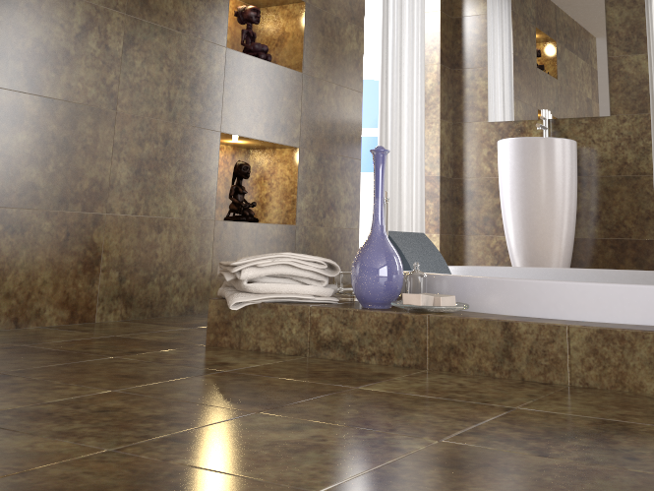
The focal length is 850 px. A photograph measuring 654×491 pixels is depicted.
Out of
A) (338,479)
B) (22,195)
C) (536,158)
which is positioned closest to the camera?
(338,479)

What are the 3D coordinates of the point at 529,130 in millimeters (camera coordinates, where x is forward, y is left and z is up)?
(5263, -1262, 698)

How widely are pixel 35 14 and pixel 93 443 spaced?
71.7 inches

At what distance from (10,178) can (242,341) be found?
3.01 ft

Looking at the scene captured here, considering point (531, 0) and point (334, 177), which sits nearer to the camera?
point (334, 177)

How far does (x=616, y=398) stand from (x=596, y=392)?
0.08m

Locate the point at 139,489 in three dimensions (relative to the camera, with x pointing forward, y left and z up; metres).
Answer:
(1.07, 0.21, -0.27)

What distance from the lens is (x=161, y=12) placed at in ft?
10.4

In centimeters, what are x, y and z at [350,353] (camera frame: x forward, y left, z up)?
(222, -6, -26)

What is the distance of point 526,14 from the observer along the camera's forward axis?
5.25 m

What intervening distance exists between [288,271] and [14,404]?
3.07 ft

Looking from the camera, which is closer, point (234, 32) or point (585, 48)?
point (234, 32)

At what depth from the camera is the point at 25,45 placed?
8.74ft

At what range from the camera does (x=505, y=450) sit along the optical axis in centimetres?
132

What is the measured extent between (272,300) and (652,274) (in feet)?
6.29

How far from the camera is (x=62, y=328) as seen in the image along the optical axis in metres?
2.82

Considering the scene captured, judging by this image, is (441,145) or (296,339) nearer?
(296,339)

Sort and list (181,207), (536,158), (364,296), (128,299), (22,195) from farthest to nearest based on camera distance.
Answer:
1. (536,158)
2. (181,207)
3. (128,299)
4. (22,195)
5. (364,296)

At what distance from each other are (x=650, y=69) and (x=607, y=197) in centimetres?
79

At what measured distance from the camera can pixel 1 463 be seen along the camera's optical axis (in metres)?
1.17

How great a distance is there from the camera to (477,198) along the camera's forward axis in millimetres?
5449

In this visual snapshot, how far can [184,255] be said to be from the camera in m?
3.38

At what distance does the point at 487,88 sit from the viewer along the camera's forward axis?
541 cm
